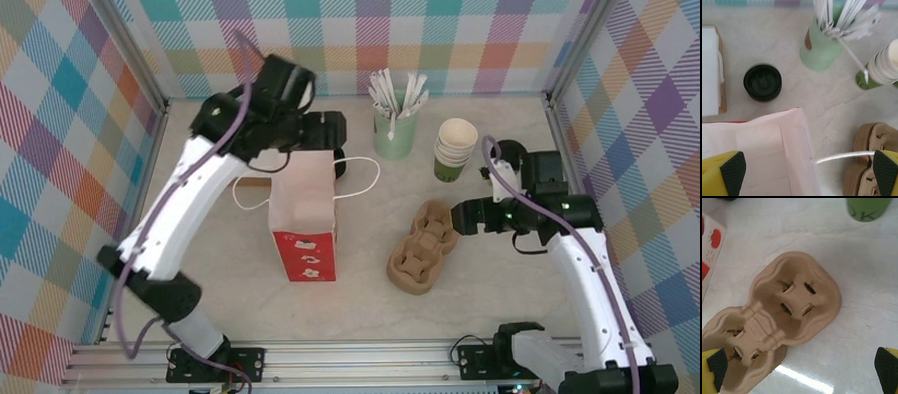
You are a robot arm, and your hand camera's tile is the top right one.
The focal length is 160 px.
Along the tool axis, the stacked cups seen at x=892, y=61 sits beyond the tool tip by 27.9 centimetres.
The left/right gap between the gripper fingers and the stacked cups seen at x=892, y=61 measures 18.4 centimetres right.
